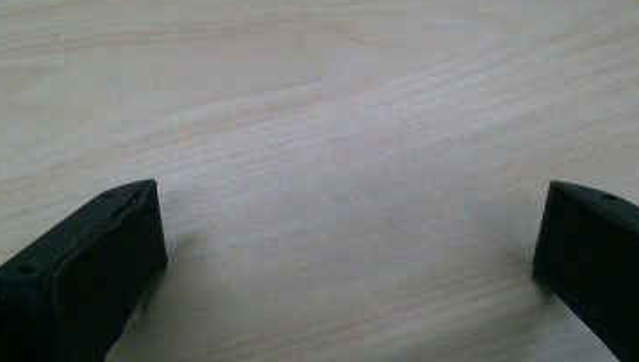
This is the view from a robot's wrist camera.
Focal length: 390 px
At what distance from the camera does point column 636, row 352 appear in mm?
About 66 mm.

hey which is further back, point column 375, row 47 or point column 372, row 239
Point column 375, row 47.

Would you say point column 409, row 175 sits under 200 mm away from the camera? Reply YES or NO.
YES.

